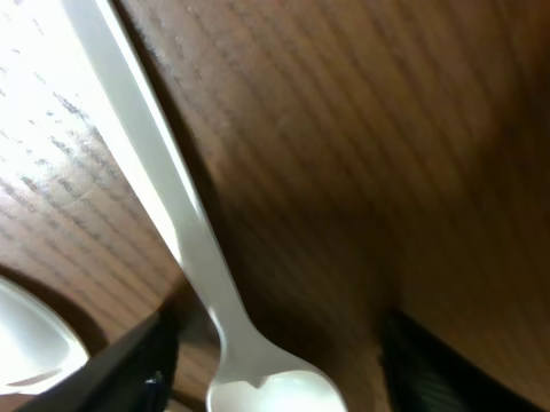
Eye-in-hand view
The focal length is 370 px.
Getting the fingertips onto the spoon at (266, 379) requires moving 0.1 cm to the left, 1.1 cm down and 0.2 cm back.
